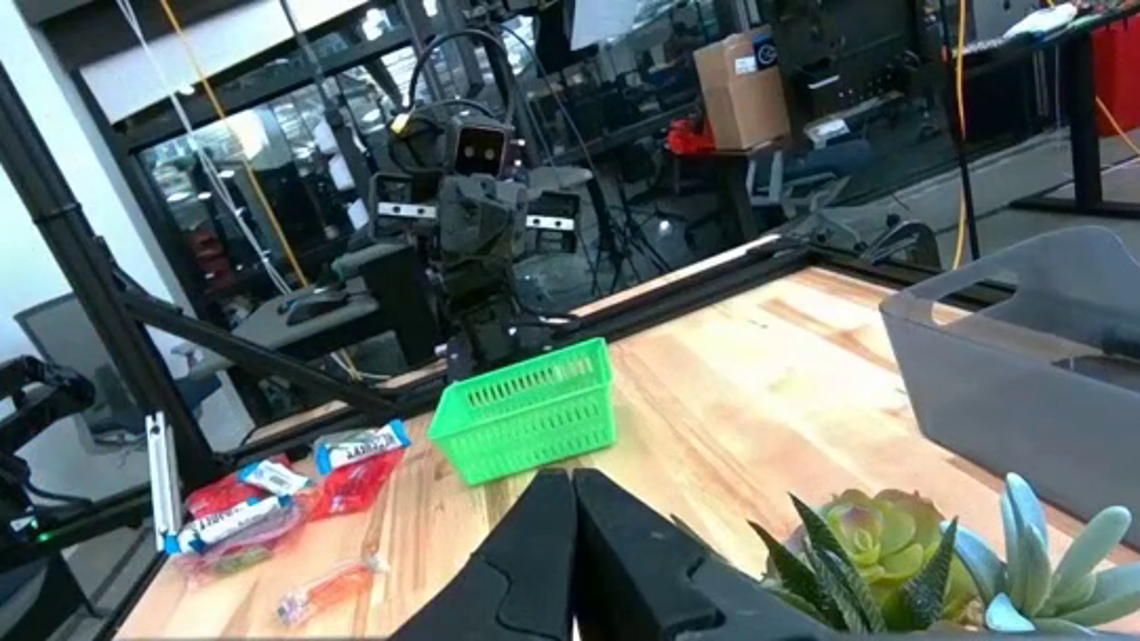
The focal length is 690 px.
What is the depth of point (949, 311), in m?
0.428
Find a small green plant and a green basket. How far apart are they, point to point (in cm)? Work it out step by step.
Small green plant: at (1039, 599), depth ≈ 18.4 cm
Green basket: at (525, 418), depth ≈ 52.7 cm
Difference in the image plane ≈ 13.7 cm
Depth difference = 52.7 - 18.4 = 34.3 cm
Distance = √(difference in the image plane² + depth difference²) = √(13.7² + 34.3²) = 36.9 cm
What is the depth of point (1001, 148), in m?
3.443
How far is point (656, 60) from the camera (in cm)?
337.7
